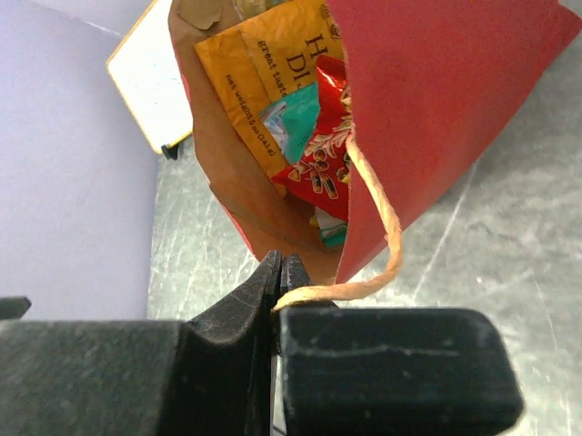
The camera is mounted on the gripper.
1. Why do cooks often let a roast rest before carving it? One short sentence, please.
Resting lets the juices settle back into the meat so it stays moist when cut.
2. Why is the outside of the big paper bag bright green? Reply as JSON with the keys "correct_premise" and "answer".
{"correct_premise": false, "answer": "The outside of the paper bag is red, not green."}
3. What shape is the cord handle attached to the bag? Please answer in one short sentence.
It is a curved loop that bends around in front of the bag.
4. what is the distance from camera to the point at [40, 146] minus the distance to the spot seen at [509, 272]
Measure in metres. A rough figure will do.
~0.38 m
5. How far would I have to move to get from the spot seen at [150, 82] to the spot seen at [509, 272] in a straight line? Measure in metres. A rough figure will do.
~0.68 m
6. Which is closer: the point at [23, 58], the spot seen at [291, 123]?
the spot seen at [291, 123]
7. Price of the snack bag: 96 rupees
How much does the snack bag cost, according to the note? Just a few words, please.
96 rupees
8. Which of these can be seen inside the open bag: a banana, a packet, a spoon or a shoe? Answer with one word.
Packet
